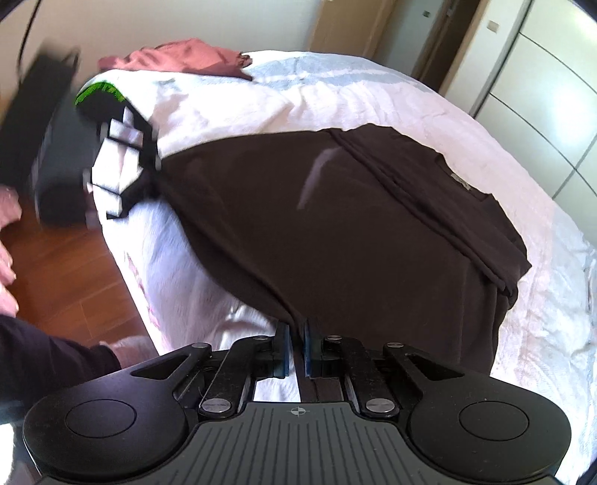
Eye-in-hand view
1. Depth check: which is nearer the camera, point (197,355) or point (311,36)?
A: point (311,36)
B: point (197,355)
B
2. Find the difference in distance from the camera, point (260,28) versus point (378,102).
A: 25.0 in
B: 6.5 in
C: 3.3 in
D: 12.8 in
A
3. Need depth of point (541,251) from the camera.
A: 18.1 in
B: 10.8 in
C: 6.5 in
A
